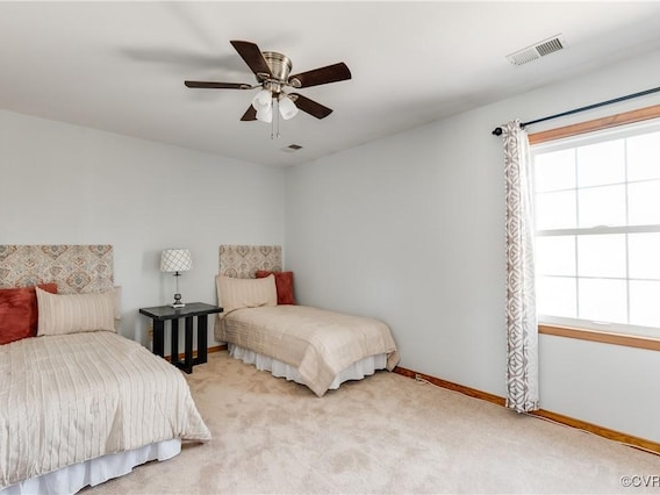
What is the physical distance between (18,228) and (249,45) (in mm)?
3004

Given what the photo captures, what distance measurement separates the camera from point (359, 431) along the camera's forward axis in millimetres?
2466

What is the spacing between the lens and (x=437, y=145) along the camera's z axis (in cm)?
342

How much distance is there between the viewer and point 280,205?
5.25 metres

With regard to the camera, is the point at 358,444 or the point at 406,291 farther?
the point at 406,291

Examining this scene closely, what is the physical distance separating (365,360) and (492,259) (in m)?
1.55

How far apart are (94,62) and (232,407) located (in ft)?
8.83

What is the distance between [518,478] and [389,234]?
2384mm

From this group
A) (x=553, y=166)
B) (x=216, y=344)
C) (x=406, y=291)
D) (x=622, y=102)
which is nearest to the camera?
(x=622, y=102)

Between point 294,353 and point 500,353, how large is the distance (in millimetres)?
1787

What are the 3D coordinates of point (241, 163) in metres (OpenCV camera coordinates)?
(-1.23, -1.16, 4.77)

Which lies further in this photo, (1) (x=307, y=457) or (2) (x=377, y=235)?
(2) (x=377, y=235)

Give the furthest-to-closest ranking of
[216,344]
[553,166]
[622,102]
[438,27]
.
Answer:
[216,344]
[553,166]
[622,102]
[438,27]

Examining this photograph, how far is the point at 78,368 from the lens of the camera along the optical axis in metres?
2.16

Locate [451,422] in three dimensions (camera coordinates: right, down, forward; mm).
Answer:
(899, 1300, 2624)

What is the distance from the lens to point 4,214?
3080 mm

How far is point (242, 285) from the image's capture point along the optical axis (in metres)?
4.44

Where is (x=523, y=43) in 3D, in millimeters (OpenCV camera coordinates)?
(1178, -1246, 2167)

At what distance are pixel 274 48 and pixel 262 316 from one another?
270cm

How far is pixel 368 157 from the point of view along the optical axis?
4084 mm

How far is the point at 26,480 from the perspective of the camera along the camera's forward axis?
1.68 metres

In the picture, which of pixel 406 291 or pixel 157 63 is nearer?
pixel 157 63

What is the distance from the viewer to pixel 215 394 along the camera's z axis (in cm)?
303
